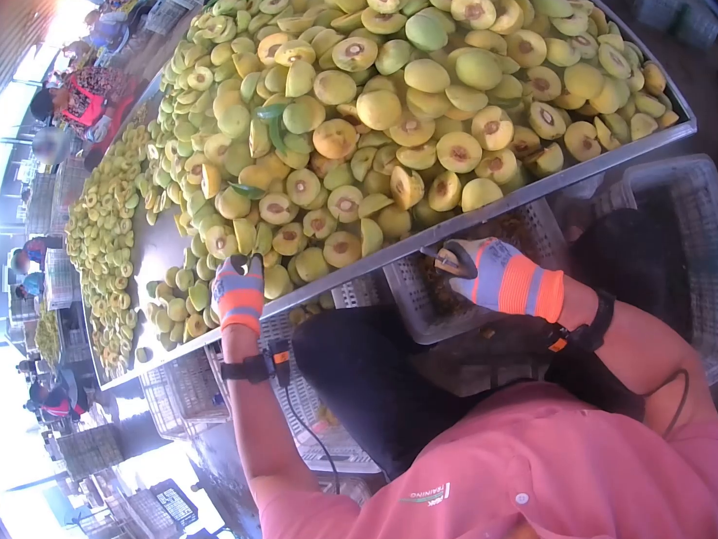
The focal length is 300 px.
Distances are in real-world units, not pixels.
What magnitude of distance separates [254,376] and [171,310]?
0.466m

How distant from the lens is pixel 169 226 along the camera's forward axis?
763mm

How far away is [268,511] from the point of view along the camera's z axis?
0.247 m

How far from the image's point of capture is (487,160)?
364 mm

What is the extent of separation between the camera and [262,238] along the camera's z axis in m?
0.499

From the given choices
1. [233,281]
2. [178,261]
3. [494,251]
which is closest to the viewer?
[494,251]

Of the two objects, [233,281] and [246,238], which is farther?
[246,238]

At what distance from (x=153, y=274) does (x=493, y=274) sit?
917mm

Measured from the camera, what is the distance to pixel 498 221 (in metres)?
0.730

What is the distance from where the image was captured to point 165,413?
116.6cm

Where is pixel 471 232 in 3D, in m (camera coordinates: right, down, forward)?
(0.301, -0.102, 0.761)

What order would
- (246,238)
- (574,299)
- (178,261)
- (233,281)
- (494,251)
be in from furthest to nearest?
(178,261)
(246,238)
(233,281)
(494,251)
(574,299)

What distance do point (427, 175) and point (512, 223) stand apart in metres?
0.407

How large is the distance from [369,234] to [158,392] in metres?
1.471

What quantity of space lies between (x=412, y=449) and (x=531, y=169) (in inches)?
17.96

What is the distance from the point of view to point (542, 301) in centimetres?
26.3

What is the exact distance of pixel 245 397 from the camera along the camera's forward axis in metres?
0.345

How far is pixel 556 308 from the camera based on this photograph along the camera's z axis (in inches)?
10.06

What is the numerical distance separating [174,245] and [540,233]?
3.108 feet

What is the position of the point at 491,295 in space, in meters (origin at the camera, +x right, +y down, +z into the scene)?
(0.140, 0.026, 0.295)

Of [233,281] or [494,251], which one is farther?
[233,281]

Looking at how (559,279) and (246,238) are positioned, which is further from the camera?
(246,238)

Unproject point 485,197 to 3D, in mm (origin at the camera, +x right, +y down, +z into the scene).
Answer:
(154, -89, 337)
